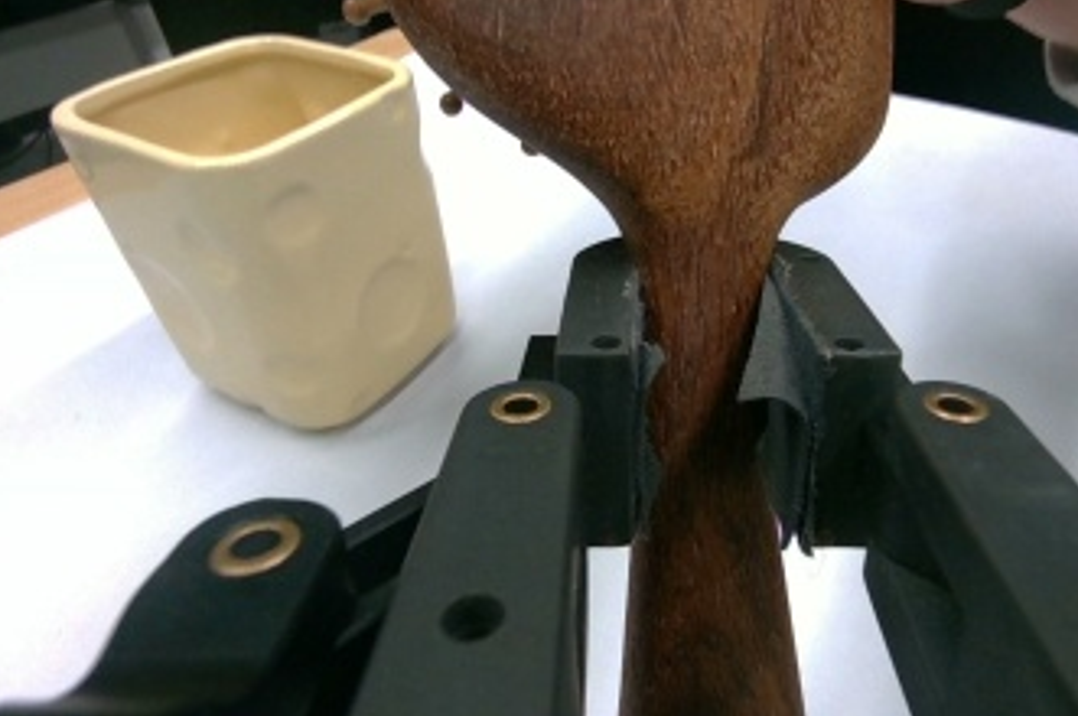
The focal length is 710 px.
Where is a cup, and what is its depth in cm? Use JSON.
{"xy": [304, 190], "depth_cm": 19.8}
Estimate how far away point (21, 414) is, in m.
0.261
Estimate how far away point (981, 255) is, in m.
0.343
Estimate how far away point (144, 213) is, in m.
0.202
